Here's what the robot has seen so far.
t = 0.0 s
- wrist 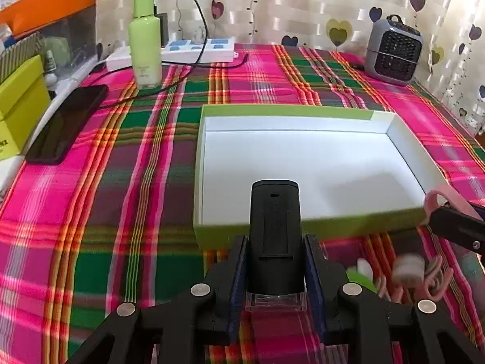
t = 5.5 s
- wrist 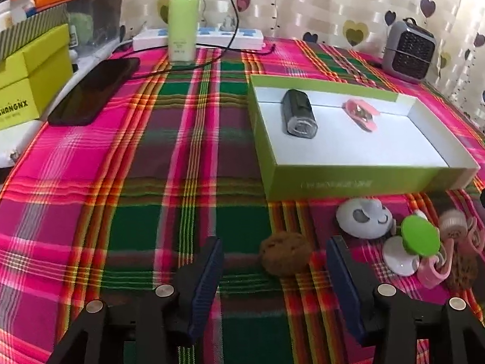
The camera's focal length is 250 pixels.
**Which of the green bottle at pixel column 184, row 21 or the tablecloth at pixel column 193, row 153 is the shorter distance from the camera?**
the tablecloth

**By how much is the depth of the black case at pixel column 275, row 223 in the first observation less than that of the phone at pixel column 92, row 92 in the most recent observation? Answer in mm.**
121 mm

